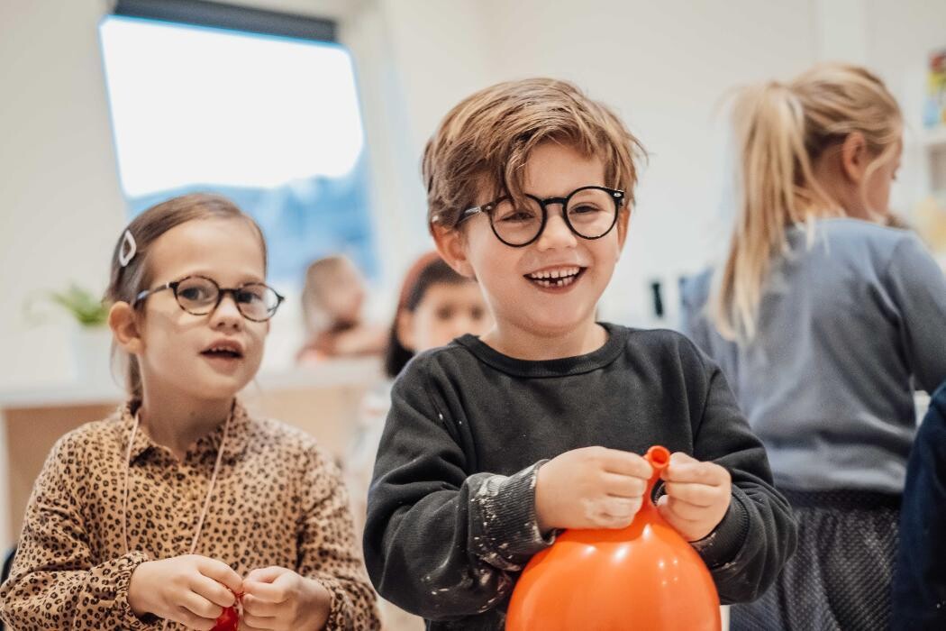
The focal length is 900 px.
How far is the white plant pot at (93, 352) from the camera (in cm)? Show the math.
Edges: (91, 328), (94, 384)
True size ~ 17.5 cm
Apparent size = sqrt((94 - 91)**2 + (384 - 328)**2) = 56 px
Depth = focal length * true size / apparent size = 900 * 17.5 / 56 = 281.2 cm
